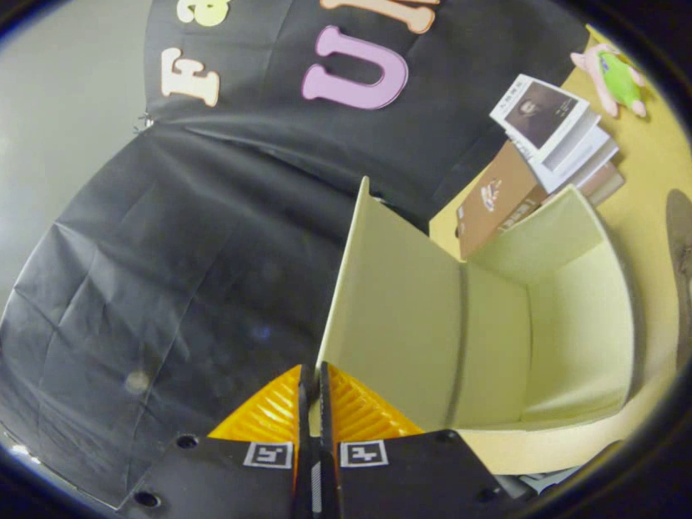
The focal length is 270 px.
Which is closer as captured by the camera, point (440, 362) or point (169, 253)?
point (440, 362)

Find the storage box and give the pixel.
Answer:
(571,325)

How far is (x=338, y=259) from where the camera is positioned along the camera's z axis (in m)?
0.84

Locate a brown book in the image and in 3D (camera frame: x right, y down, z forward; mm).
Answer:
[496, 200], at (317, -139, 501)

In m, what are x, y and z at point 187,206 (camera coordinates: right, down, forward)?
(-0.488, -0.192, 0.734)

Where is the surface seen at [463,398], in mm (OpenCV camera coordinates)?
(124, 160, 226)

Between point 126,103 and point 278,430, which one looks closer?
point 278,430

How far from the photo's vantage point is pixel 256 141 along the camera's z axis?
920mm

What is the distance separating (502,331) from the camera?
0.997ft

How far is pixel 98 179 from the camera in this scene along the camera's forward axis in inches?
25.57

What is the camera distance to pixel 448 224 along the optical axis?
791mm

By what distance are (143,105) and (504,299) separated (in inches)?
61.47

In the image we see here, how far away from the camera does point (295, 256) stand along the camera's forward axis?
785 millimetres

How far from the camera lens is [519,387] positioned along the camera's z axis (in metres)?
0.28

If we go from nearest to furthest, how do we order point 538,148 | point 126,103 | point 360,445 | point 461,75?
point 360,445 < point 538,148 < point 461,75 < point 126,103

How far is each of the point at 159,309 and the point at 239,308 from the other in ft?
0.71

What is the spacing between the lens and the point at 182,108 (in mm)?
829

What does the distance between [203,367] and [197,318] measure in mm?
143

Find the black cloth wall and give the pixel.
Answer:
[179,267]

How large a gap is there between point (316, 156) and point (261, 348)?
0.77 m
